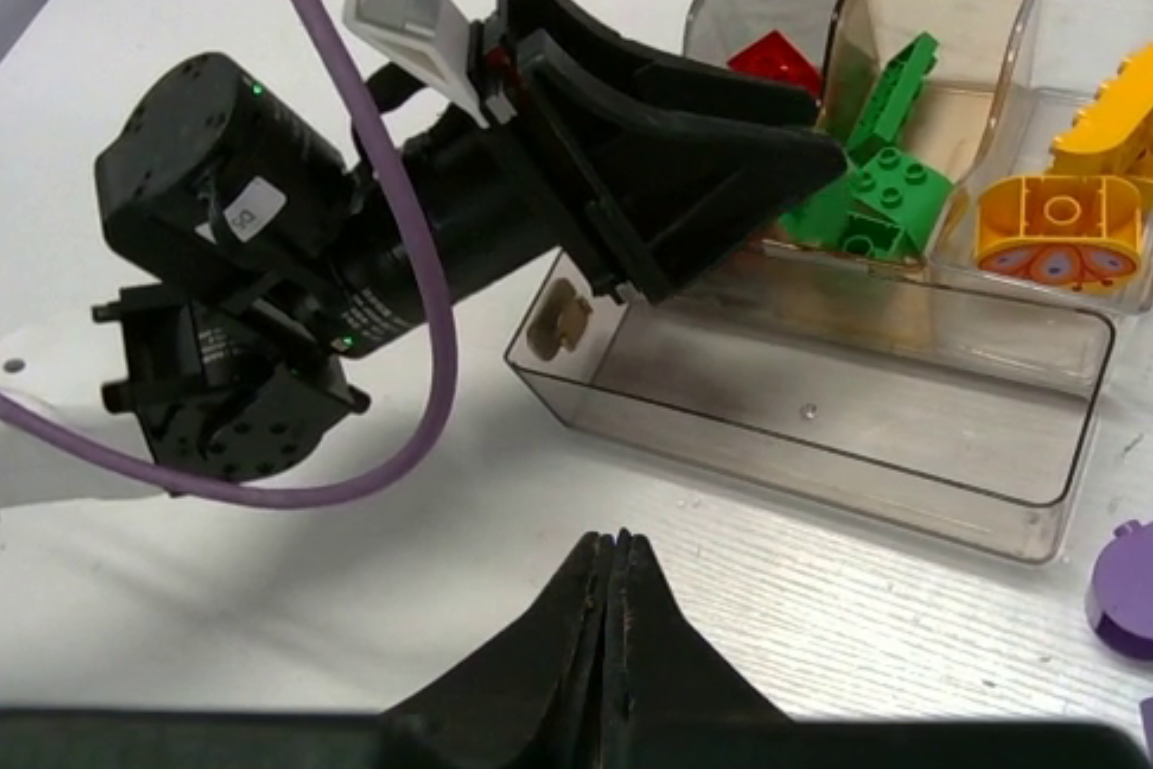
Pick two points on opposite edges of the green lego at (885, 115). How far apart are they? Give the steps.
True size ≈ 7.0 cm
Edge pixels: (862, 162), (926, 34)
Size in the image = √((926 - 862)² + (162 - 34)²) = 143 px
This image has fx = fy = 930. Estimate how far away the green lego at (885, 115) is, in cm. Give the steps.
Depth = focal length · true size / size in the image = 930 · 7.0 / 143 = 45.5 cm
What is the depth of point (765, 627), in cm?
37.7
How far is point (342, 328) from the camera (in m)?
0.34
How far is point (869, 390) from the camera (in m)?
0.41
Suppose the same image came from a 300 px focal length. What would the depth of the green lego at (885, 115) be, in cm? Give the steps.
Depth = focal length · true size / size in the image = 300 · 7.0 / 143 = 14.7 cm
